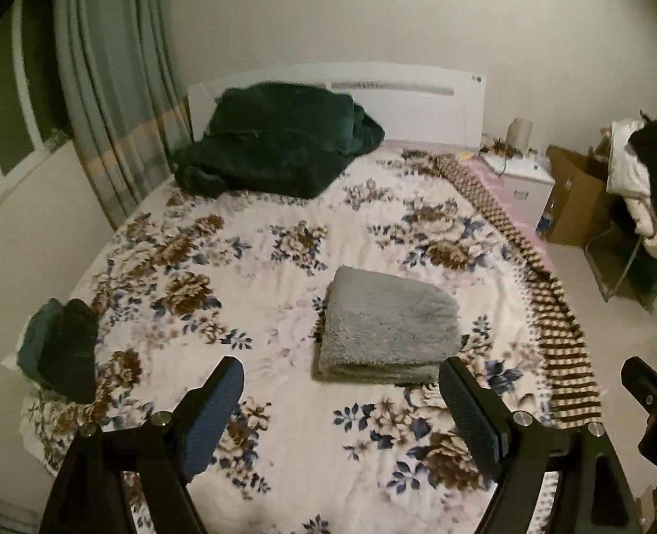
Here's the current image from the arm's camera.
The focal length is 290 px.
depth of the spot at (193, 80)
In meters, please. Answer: Around 1.387 metres.
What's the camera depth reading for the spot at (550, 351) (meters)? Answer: Around 0.524 metres.
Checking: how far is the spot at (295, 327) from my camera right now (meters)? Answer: 0.654 metres or so.
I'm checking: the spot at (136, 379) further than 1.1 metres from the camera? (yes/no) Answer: No.
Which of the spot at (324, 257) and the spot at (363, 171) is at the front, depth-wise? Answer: The spot at (324, 257) is closer.
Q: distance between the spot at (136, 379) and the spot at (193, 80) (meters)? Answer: About 1.720 metres apart.
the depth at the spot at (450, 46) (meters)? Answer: Roughly 1.131 metres.
